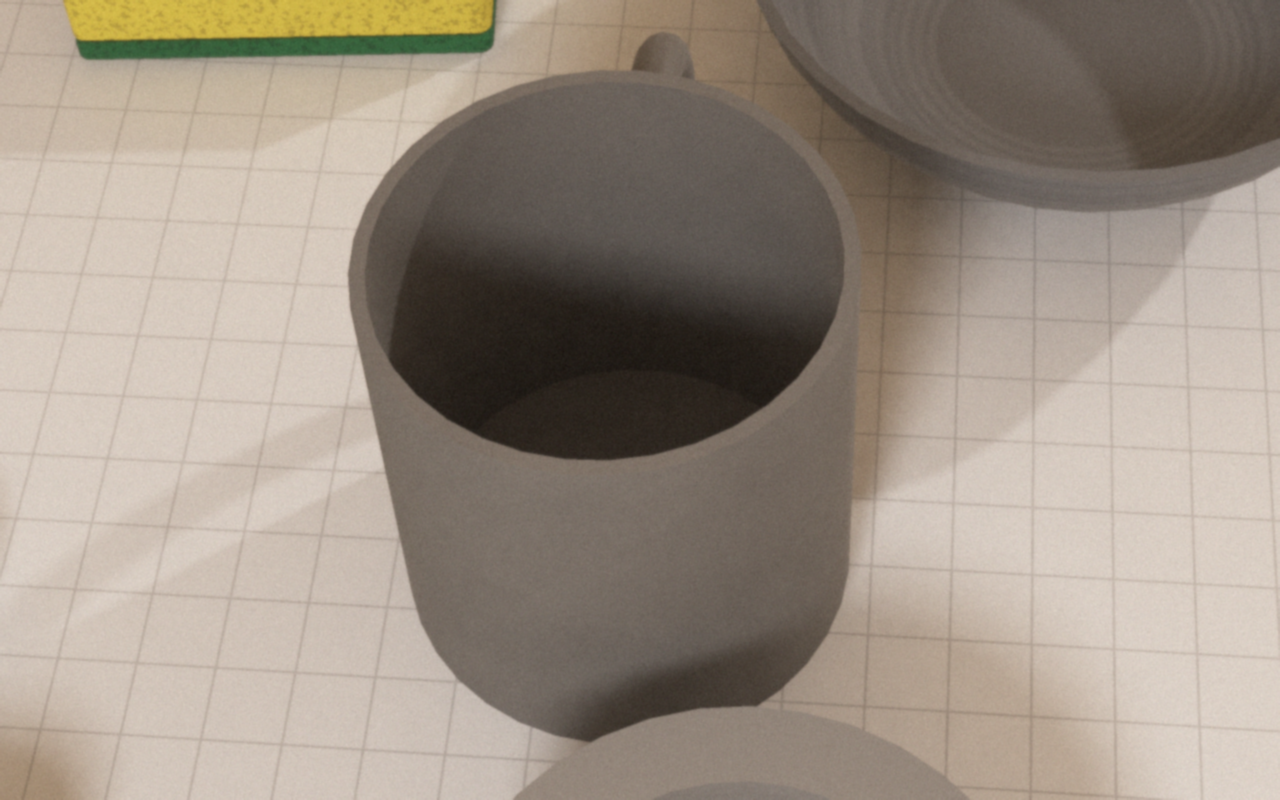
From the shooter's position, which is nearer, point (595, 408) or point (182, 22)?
point (595, 408)

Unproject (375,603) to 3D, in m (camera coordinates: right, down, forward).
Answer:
(-0.054, 0.042, 0.545)

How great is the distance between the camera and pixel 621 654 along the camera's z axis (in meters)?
0.495

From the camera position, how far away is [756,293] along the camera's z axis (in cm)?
53.3

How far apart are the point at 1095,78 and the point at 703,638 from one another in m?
0.193

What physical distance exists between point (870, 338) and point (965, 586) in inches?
2.58

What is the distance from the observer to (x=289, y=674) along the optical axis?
53.6 cm

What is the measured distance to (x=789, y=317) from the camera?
1.733 ft

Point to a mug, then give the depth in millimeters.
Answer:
[614, 342], 564 millimeters

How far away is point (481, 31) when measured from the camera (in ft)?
2.052

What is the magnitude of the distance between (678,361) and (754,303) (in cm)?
3.6

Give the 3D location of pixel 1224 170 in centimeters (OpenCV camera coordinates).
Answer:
(12.0, -4.7, 54.3)

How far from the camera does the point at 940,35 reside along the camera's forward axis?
24.58 inches

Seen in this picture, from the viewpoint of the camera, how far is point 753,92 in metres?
0.622

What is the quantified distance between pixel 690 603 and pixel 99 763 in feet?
0.423

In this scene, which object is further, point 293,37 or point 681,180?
point 293,37

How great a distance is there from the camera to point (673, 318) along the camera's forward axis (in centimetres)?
55.5

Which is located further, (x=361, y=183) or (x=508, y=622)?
(x=361, y=183)
